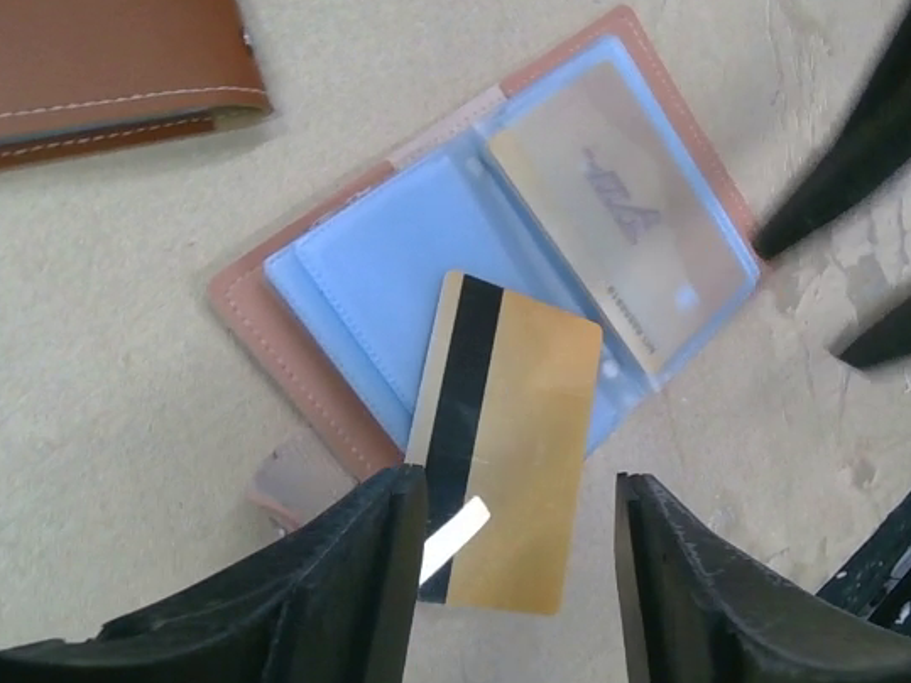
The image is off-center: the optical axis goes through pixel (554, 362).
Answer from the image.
What would the coordinates of the gold credit card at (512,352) be in the camera's reference frame (x forward, y left, z up), in centimeters? [20.3, 1.2, 0.3]
